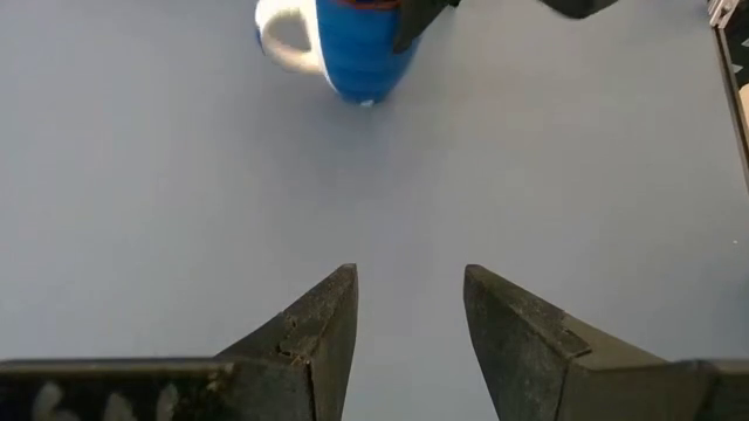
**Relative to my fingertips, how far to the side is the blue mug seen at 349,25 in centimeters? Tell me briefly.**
Best guess: 2.6 cm left.

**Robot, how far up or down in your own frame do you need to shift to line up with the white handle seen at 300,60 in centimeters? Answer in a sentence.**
Shift 6.7 cm up to line up.

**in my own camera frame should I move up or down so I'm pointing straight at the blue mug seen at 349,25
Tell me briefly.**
Up, as the camera sees it.

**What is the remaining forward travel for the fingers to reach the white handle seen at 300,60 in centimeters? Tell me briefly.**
The white handle seen at 300,60: 19.7 cm.

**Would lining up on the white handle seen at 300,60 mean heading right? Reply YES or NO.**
NO

